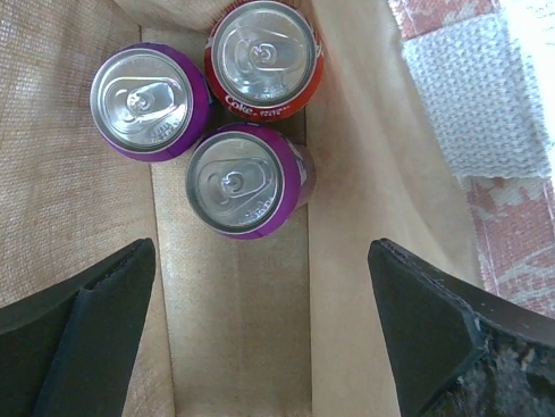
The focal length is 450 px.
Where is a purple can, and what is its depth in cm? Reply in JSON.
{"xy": [150, 93], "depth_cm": 22.8}
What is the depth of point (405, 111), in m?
0.134
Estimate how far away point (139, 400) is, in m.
0.313
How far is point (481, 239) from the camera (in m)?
0.125
